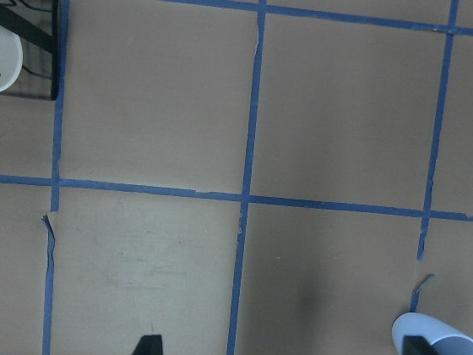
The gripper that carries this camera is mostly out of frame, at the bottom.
Q1. Compute the distance along the gripper's forward axis from the finger tips to the cup at <463, 354>. Report lengths in centimeters.
A1. 28.6cm

Q2. I'm aiming for the cup at <463, 354>: left or right from here?
A2. Right

